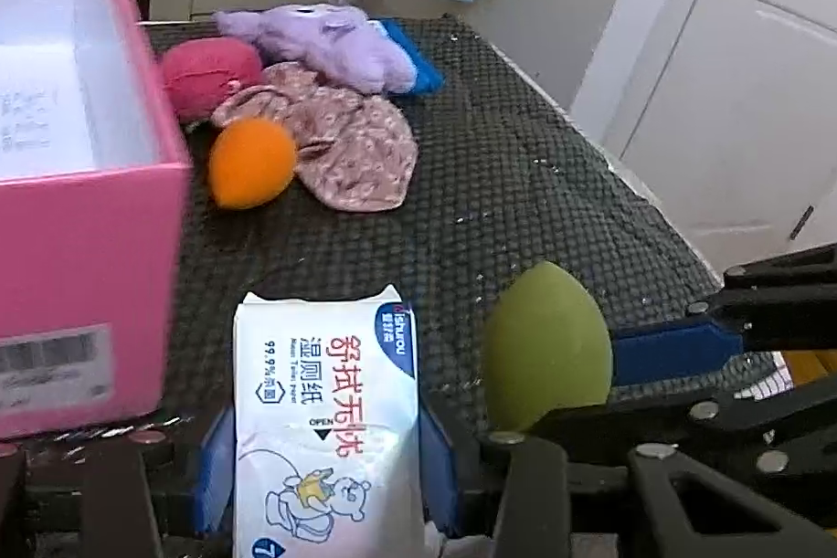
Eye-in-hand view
Of the pair the orange ball near (x=253, y=155) and the purple plush, the one farther out is the purple plush.
The distance between the camera and the pink ball near (x=202, y=73) comes out to 35 cm.
The span of the orange ball near (x=253, y=155) from edge to edge is 4 cm.
